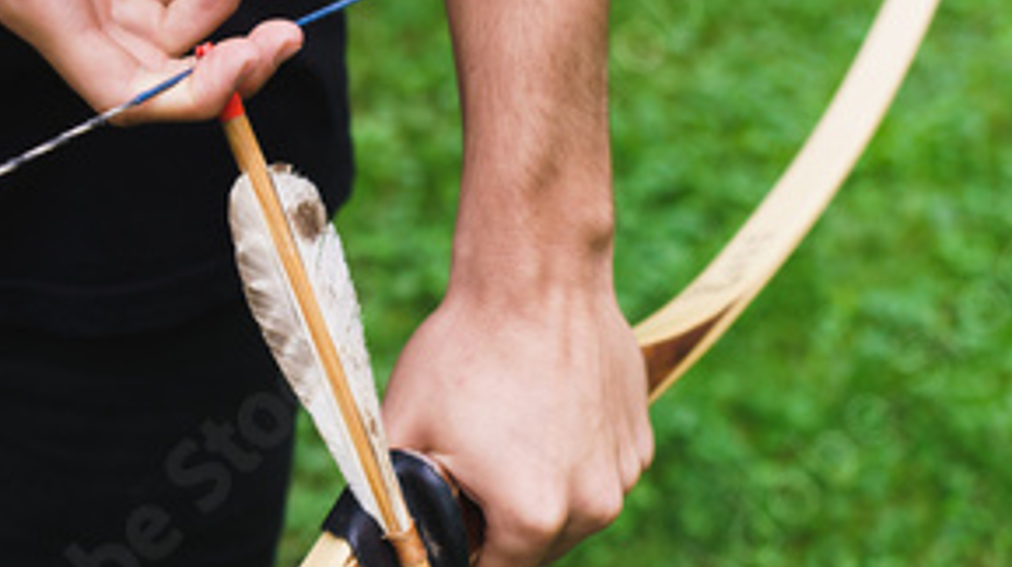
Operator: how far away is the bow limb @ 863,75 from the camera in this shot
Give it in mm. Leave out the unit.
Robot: 1244
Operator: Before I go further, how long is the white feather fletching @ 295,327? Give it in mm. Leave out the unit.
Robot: 117
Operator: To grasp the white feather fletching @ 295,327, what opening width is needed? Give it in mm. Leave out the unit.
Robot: 31
